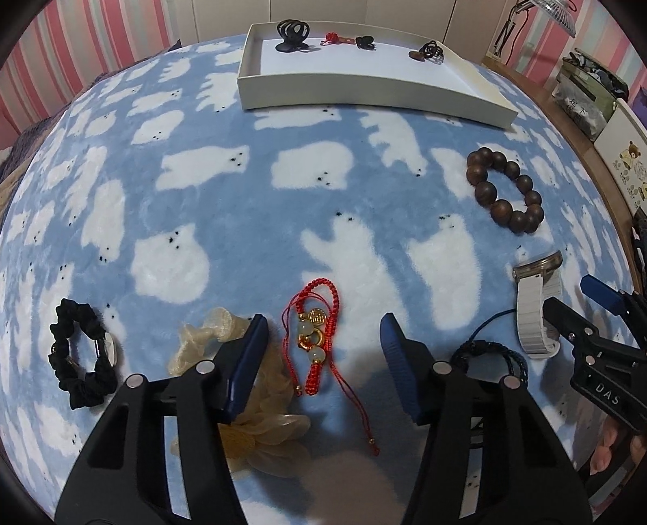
**The spot at (347, 263) to the cream organza scrunchie at pixel (209, 336), how far? (in cm) Number only.**
8.4

**Where along the depth axis is the spot at (174, 80), counting from the camera? (in cm) Number only.**
21.9

**Between the cream organza scrunchie at pixel (209, 336) and the spot at (272, 246), how much farther out is the latter? (in cm) Number only.**
5.0

